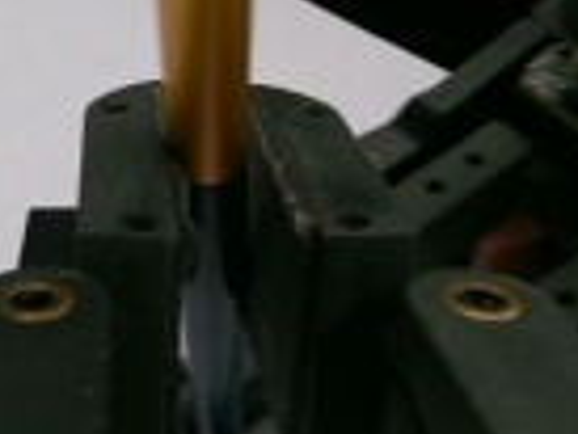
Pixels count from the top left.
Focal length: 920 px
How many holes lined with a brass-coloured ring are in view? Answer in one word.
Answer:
Two
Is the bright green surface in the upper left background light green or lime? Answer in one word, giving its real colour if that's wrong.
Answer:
White
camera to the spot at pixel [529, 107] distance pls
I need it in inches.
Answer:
7.3 inches.
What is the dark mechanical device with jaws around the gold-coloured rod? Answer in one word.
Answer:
Gripper
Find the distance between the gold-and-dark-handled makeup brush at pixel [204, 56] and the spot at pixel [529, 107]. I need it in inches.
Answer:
4.3 inches.
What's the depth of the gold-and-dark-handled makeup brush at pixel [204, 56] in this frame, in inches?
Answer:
3.5 inches.
